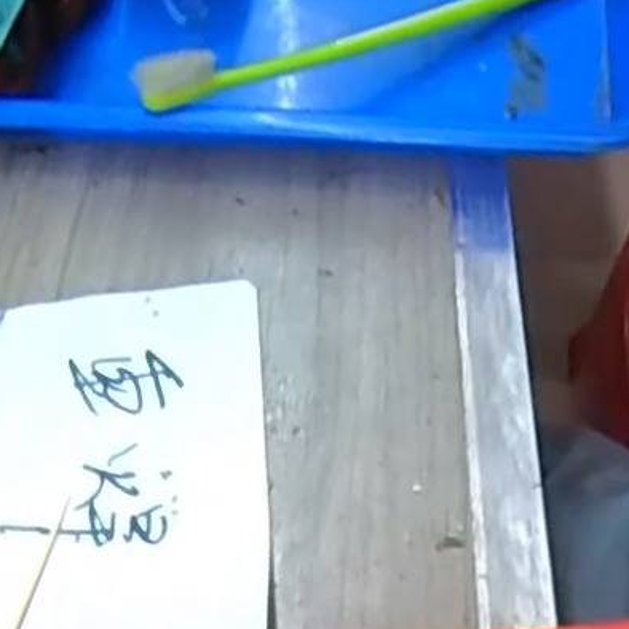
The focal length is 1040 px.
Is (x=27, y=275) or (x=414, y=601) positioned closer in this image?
(x=414, y=601)

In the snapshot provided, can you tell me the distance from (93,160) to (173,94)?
54mm

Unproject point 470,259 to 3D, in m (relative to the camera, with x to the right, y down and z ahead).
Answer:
(0.050, -0.018, 0.332)

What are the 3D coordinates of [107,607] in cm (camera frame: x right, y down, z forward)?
(-5.4, 7.6, 27.7)

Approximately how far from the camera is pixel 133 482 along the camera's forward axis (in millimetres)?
299

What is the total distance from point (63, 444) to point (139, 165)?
0.114m

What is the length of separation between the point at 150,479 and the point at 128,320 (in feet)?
0.185

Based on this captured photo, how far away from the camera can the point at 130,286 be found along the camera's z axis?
341 mm

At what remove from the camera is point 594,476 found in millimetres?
679

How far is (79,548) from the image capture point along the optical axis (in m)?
0.289

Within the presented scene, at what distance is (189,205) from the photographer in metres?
0.361

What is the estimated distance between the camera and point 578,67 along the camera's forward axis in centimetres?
37.5

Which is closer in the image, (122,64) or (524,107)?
(524,107)

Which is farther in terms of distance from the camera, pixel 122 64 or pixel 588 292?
pixel 588 292

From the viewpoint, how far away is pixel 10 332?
331 millimetres

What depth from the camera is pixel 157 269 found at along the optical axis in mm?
345

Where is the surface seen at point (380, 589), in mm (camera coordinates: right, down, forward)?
(17, 71, 275)

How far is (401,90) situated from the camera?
0.375 meters

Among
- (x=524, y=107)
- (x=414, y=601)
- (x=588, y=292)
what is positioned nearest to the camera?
(x=414, y=601)

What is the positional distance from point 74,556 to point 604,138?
0.654 ft

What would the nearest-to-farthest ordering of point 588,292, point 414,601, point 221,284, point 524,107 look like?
1. point 414,601
2. point 221,284
3. point 524,107
4. point 588,292

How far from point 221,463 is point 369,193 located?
110 millimetres

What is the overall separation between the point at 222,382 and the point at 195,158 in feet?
0.314
